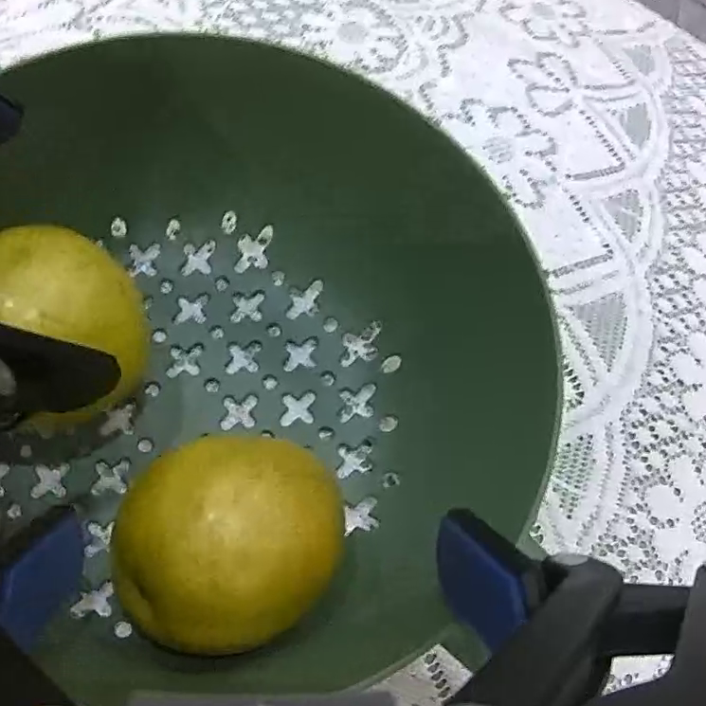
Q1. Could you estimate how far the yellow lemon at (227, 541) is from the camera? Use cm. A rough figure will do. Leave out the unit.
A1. 17

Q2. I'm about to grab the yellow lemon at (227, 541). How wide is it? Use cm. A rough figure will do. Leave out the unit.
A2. 6

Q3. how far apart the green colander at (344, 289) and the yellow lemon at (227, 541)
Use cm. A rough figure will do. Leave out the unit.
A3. 12

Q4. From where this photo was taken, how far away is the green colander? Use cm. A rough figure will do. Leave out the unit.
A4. 26

